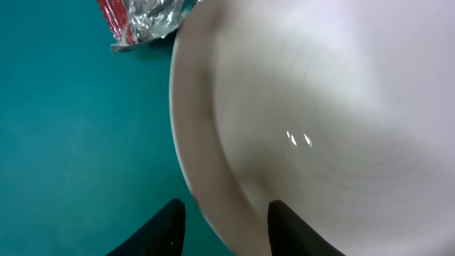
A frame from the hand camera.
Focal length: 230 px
| the plate seen at (313, 79) depth along approach from fingertips | 4.0 cm |
| Up or down in image to aim the fingers at the plate seen at (313, 79) | Up |
| the plate seen at (313, 79) lateral side relative to the gripper | Right |
